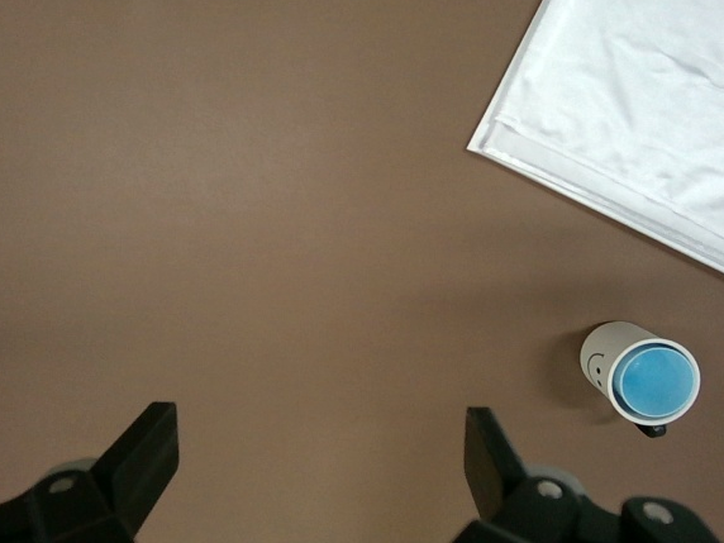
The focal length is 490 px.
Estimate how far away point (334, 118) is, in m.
0.580
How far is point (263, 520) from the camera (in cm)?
63.9
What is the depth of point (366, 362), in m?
0.611
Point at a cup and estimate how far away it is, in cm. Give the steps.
Position in the image: (648, 377)
Edge pixels: (610, 400), (669, 340)
Span in pixels = √((669 - 610)² + (400 - 340)²) = 84 px
True span ≈ 8.8 cm
Distance from the camera = focal length × true span / span in pixels = 490 × 8.8 / 84 = 51.3 cm
